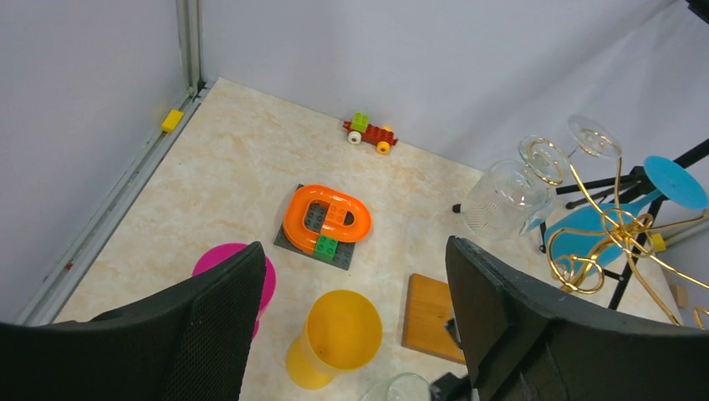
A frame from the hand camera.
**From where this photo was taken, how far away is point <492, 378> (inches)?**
That's 4.0 inches.

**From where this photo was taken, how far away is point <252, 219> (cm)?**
The depth is 59.3 centimeters.

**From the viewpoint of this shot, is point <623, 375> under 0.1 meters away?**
Yes.

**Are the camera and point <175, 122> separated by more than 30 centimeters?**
Yes.

